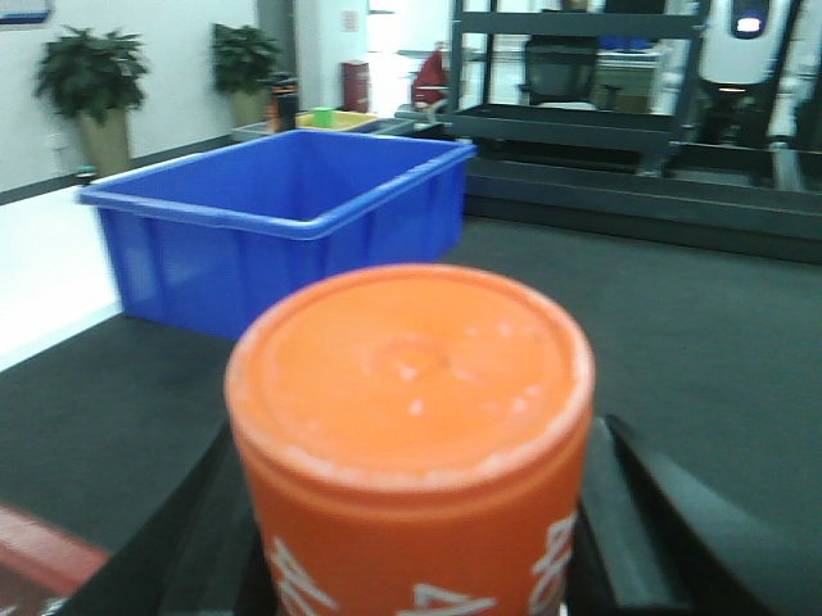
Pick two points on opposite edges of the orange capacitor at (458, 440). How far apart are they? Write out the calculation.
Actual size ≈ 4.4 cm
Opposite edges: (235, 440), (586, 440)
Size in the image = 586 − 235 = 351 px
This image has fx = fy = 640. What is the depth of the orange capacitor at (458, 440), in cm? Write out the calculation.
Distance from the camera = focal length × actual size / size in the image = 640 × 4.4 / 351 = 8.0 cm
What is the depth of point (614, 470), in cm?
9.7
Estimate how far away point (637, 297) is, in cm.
88.9
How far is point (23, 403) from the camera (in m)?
0.67
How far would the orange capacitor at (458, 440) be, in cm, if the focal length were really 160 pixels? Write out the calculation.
Distance from the camera = focal length × actual size / size in the image = 160 × 4.4 / 351 = 2.0 cm
